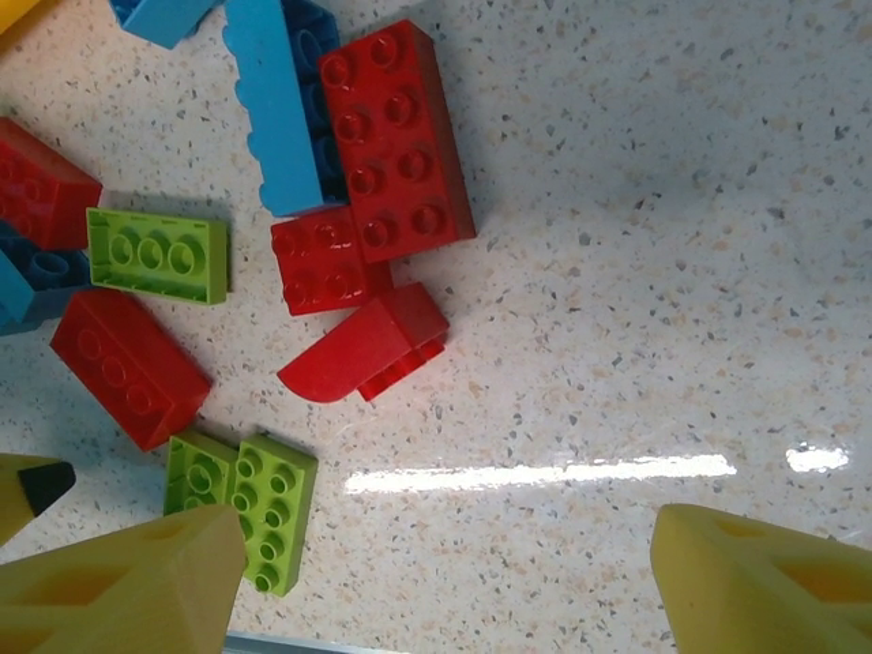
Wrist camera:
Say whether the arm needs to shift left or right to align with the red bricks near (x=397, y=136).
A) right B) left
B
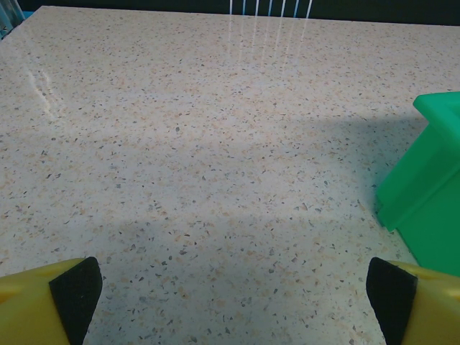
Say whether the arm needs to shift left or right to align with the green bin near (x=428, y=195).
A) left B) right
B
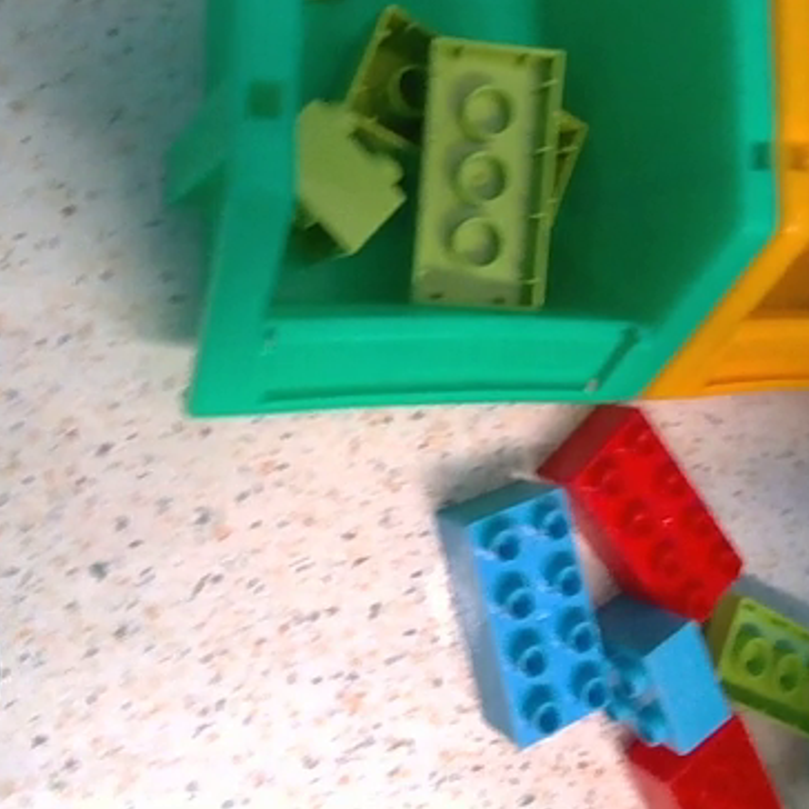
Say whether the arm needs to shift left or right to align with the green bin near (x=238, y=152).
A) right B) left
B
